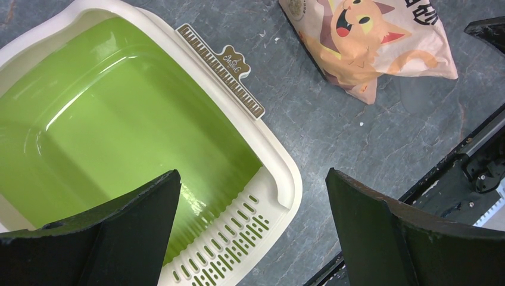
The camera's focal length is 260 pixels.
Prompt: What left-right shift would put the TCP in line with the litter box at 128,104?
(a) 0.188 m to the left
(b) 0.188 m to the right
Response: (a)

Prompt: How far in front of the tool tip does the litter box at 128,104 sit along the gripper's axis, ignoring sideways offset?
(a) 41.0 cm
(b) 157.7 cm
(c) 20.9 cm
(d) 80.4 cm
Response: (c)

